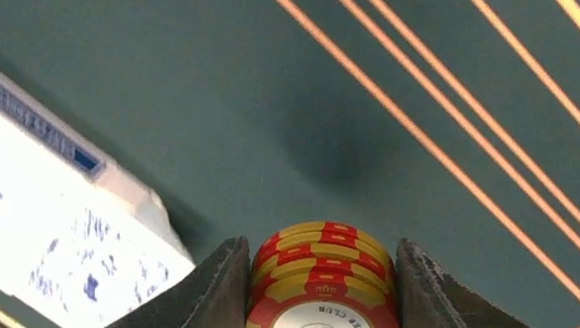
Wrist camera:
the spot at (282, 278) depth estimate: 12.5 centimetres
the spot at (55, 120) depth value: 19.1 centimetres
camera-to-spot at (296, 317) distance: 12.6 centimetres
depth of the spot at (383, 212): 19.0 centimetres
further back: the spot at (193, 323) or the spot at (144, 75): The spot at (144, 75)
